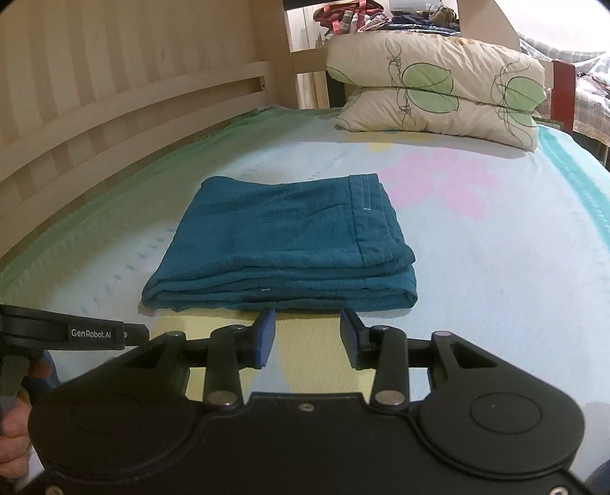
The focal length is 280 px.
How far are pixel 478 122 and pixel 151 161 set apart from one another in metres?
0.935

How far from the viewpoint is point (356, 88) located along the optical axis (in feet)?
2.442

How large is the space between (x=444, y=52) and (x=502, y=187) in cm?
39.1

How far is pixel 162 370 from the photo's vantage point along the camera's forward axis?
6.4cm

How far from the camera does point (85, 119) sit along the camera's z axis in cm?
50.0

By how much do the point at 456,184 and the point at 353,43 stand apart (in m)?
0.486

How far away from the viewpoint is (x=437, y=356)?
7.7 centimetres

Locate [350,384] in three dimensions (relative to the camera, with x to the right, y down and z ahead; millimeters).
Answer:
(33, 104, 207)

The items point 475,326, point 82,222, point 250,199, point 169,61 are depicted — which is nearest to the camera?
point 475,326

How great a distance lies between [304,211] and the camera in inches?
13.45

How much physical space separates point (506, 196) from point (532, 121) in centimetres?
36.6

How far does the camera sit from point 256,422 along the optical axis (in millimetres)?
50

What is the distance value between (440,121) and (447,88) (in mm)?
92

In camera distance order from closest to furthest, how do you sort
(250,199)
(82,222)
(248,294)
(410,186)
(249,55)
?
(248,294), (250,199), (410,186), (82,222), (249,55)

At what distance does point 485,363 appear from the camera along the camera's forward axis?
0.068m

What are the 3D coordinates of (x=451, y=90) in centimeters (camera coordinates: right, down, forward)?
(35.2, -40.4, 55.6)

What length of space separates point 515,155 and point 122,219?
2.970 ft

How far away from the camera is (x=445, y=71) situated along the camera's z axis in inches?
20.64

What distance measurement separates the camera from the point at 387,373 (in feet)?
0.220

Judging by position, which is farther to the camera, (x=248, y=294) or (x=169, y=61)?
(x=169, y=61)

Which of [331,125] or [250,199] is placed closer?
[250,199]

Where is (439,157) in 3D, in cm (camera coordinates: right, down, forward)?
(27.5, -20.4, 53.2)

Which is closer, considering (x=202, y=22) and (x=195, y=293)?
(x=195, y=293)
